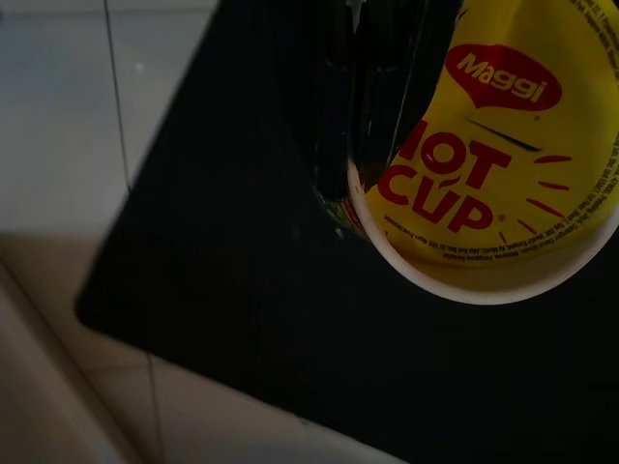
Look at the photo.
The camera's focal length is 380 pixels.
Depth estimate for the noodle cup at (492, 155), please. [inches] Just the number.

4.7

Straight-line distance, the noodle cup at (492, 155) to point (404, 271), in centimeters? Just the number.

5.2

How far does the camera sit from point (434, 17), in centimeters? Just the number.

6.2

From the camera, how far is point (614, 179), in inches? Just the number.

4.1

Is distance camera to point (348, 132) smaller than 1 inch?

No.

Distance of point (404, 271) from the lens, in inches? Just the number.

3.9

